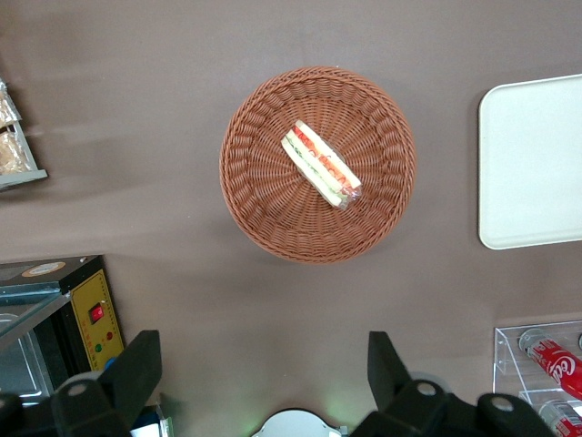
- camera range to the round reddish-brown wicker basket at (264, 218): 580 millimeters
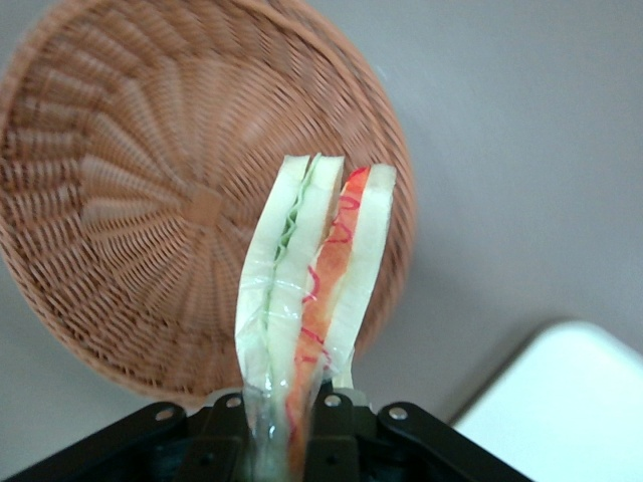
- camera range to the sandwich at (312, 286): 135 millimeters
